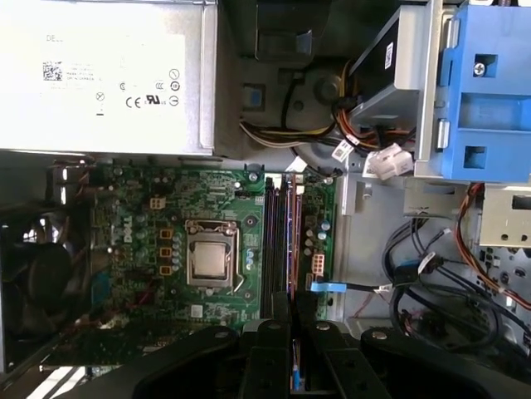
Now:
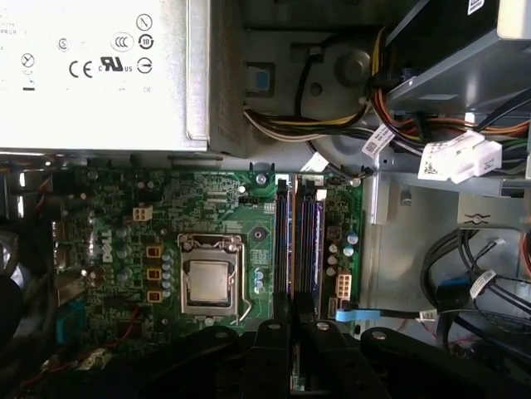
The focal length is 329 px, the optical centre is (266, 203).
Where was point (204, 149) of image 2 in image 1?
[210, 154]
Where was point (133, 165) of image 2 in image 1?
[150, 164]
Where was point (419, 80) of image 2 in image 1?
[365, 105]
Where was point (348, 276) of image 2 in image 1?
[322, 256]
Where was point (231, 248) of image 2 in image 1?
[228, 232]
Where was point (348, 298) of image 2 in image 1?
[321, 274]
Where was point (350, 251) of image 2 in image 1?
[323, 235]
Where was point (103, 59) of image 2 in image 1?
[147, 96]
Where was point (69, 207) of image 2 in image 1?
[99, 197]
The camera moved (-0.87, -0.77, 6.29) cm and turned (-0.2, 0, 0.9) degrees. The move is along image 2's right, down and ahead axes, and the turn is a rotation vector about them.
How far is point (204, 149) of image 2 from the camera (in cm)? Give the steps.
In image 1: (210, 154)
Lens distortion: small
Without the rotation = (210, 154) rotated by (0.2, 0, -0.9) degrees = (209, 154)
Disparity in x = 209 - 204 = 5 px, too small to triangulate
Depth by eye ≈ 11.1 cm
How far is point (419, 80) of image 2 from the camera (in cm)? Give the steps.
In image 1: (365, 105)
Lens distortion: small
Without the rotation = (365, 105) rotated by (0.2, 0, -0.9) degrees = (364, 102)
Disparity in x = 364 - 419 = -55 px
Pixels from centre = 364 - 266 = 98 px
Depth = (focal length * move right - pixels from centre * move ahead) / disparity = (329 * (-0.87) - 98 * 6.29) / (-55) = (-286.23 - 616.42) / (-55) = -902.65 / (-55) = 16.4 cm
